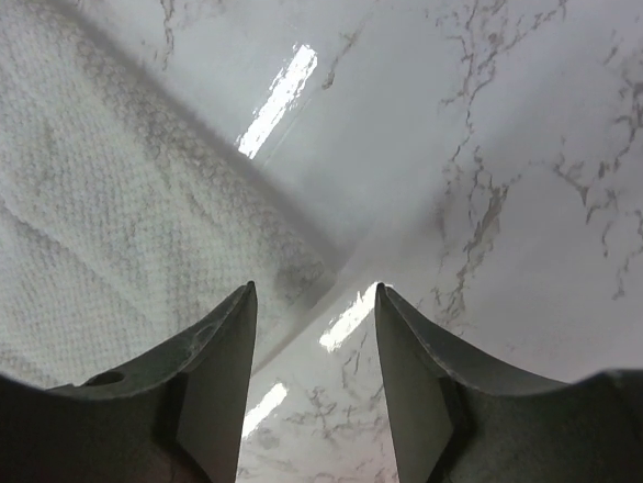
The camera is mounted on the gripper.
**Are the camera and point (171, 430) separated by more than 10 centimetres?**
Nope

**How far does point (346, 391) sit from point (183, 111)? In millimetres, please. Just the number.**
139

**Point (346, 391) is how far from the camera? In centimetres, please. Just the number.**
19

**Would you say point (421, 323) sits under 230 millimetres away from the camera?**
Yep

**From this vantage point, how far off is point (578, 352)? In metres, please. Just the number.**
0.16

